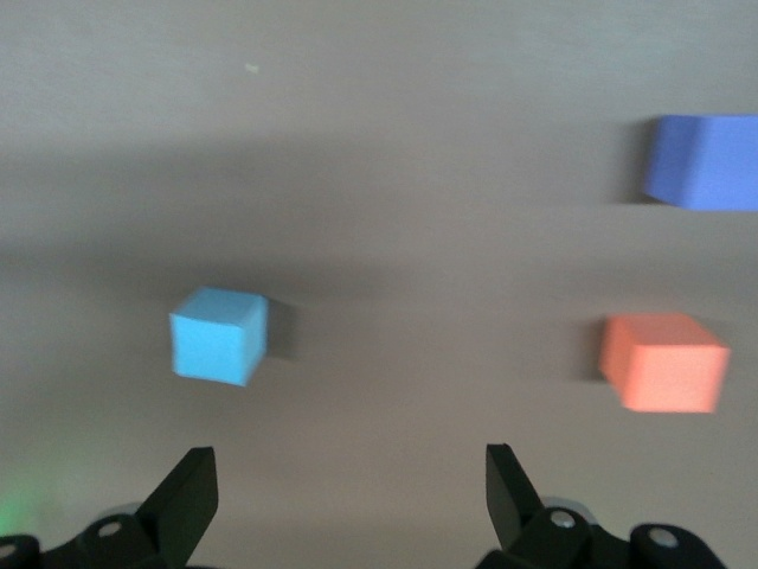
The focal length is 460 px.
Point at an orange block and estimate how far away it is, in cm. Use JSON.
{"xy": [663, 362], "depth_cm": 35.6}
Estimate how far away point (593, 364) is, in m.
0.426
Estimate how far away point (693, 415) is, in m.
0.438
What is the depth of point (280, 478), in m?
0.518
